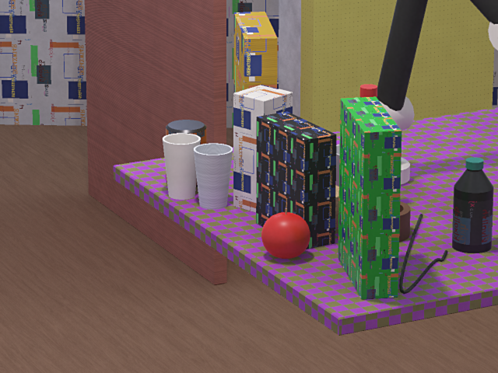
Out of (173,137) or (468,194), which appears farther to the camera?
(173,137)

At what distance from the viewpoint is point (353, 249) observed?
372.0 cm

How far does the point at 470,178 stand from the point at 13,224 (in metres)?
2.801

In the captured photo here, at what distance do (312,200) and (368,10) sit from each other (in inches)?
79.29

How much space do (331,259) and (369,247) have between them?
0.211 meters

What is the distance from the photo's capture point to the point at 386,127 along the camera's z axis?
142.37 inches

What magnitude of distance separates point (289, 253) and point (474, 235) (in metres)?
0.315

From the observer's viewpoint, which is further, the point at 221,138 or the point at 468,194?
the point at 221,138

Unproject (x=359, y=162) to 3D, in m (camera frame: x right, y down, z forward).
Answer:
(0.174, -0.038, 3.637)

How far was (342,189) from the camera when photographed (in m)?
3.786

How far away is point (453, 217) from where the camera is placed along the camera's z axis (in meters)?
3.894

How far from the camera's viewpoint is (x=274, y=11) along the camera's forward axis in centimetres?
721.8

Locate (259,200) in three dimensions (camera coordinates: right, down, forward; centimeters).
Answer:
(1.8, 2.5, 400.0)

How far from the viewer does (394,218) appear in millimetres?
3644

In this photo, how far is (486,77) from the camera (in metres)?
6.052

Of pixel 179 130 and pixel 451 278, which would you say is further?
pixel 179 130

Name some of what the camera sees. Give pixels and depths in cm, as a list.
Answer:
- cup (180, 165): 411.8 cm

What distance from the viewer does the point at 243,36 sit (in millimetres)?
4097
